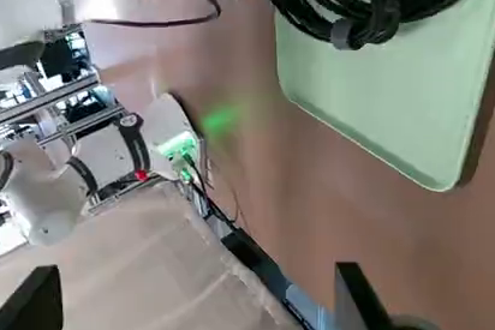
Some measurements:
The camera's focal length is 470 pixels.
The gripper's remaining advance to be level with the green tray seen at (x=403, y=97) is 32.9 centimetres.
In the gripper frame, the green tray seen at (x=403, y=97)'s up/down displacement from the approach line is 2.2 centimetres up.
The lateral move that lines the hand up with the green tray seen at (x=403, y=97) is 18.8 centimetres to the right.
